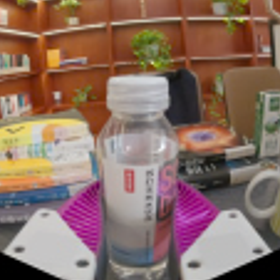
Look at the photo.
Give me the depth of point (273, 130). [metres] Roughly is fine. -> 0.36 metres
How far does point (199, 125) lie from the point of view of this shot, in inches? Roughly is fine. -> 19 inches
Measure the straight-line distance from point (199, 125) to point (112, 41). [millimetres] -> 2110 millimetres
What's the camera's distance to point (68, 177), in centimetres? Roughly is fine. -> 32 centimetres
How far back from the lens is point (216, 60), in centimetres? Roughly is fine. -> 224 centimetres
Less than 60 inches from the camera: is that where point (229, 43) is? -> nope
